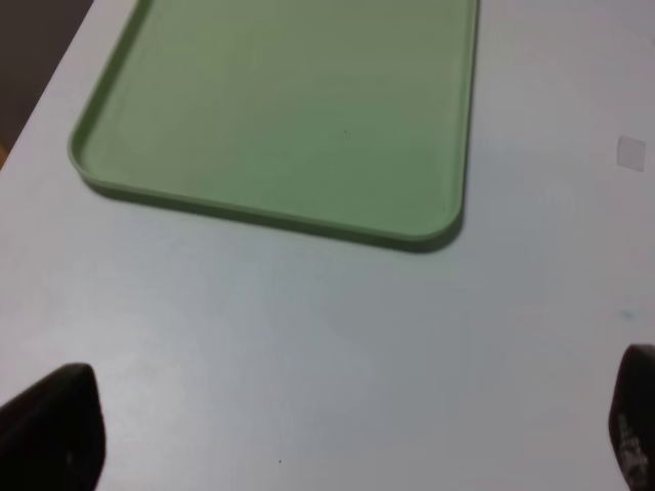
How far apart are pixel x=396, y=348 and pixel x=348, y=289 in real space, point to point? -> I'd say 1.7 inches.
Locate the light-green tray with one point. -> x=287, y=114
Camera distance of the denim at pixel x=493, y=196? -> I can't find the denim in this picture.
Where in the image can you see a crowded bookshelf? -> This image doesn't seem to have a crowded bookshelf in it.
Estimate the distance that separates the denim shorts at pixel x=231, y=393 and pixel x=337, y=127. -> I don't see any denim shorts in this image.
What depth does the camera see pixel x=561, y=407 at? -> 13.1 inches or so.
